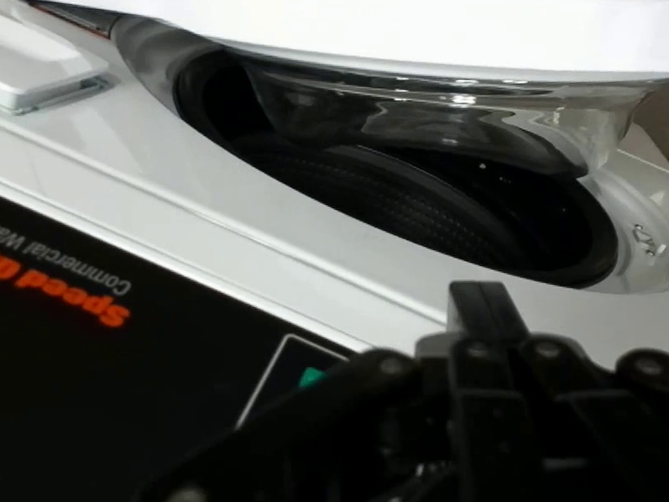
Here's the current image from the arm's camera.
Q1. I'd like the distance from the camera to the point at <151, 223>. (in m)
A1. 0.297 meters

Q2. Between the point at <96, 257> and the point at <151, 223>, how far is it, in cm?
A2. 3.4 centimeters

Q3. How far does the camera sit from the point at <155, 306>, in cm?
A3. 25.9 centimeters

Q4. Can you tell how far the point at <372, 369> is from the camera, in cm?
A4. 11.8 centimeters

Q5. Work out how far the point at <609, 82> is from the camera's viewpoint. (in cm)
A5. 35.2 centimeters

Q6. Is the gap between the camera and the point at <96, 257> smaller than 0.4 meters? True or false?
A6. True

